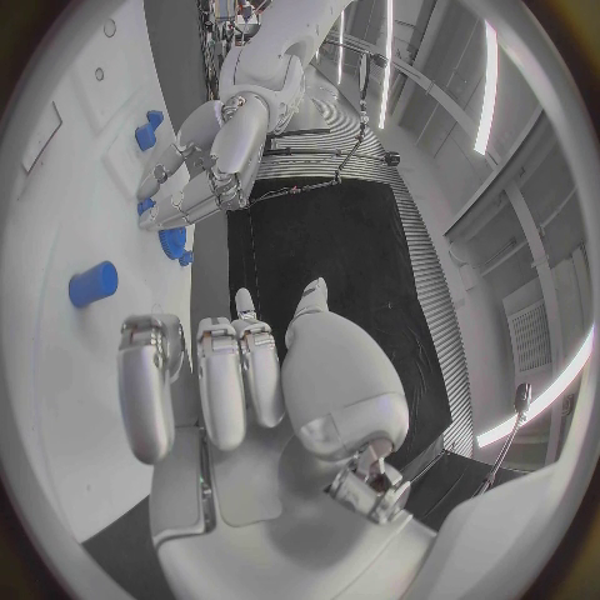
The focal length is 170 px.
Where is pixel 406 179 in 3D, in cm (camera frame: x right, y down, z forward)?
(146.8, -125.6, 169.0)

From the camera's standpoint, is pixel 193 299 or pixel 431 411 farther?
pixel 431 411

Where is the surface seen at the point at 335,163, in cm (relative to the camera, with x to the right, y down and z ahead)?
(34.1, -90.0, 119.0)

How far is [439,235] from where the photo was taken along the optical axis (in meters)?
1.489

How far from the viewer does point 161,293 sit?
176 mm

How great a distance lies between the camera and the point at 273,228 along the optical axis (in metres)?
1.103

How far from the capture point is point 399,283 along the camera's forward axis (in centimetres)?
119.7

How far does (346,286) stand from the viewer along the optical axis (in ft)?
3.621

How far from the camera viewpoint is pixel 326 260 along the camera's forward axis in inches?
43.85

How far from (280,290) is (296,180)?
0.650 meters

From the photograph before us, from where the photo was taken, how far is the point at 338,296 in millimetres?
1082

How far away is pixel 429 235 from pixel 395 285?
2.884 ft

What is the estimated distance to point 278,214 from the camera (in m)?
1.125

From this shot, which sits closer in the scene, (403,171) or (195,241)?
(195,241)

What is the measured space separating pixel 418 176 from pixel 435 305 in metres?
1.607

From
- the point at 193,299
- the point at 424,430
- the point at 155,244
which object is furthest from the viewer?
the point at 424,430

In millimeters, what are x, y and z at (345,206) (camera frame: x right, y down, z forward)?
(404, -584, 1211)

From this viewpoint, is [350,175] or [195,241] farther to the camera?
[350,175]

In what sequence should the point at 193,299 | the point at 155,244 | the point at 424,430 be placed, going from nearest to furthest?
1. the point at 155,244
2. the point at 193,299
3. the point at 424,430

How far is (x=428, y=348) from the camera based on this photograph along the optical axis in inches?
42.19

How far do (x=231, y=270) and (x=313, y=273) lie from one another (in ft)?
1.696

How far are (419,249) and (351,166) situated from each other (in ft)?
3.019

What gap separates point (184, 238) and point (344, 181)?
4.548 ft
